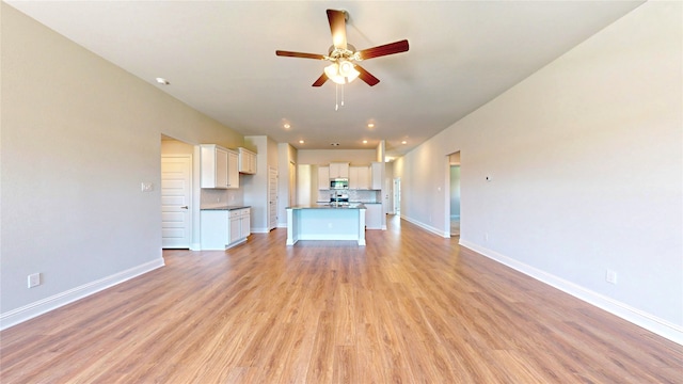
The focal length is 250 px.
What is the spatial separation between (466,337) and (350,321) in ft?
3.20

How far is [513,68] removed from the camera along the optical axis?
321 centimetres

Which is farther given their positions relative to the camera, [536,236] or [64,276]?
[536,236]

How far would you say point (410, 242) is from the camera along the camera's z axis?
5.77 m

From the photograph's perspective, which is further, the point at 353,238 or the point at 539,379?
the point at 353,238

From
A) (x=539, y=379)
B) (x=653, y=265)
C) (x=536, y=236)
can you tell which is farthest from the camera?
(x=536, y=236)

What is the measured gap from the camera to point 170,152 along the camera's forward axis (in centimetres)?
513

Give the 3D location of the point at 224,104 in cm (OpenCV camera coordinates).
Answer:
(-213, -160, 448)

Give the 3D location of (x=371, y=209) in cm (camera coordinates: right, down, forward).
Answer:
(99, 57, 798)

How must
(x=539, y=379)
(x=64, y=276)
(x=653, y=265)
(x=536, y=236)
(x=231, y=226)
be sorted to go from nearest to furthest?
(x=539, y=379) < (x=653, y=265) < (x=64, y=276) < (x=536, y=236) < (x=231, y=226)

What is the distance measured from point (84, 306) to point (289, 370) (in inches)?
99.5

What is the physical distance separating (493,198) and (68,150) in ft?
19.4

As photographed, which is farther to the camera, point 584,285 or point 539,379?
point 584,285

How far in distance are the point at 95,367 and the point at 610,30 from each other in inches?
203

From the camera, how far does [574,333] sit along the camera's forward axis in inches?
81.6

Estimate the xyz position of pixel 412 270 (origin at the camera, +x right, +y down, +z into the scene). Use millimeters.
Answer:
(1075, 1188, 3730)

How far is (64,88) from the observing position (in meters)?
2.64

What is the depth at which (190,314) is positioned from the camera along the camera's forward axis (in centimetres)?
243

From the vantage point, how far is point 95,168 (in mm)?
2949

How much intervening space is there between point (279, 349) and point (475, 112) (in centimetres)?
513

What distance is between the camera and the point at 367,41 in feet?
8.70

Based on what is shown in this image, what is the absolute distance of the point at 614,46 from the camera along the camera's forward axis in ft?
7.82

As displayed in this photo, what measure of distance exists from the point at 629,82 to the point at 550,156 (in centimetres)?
103
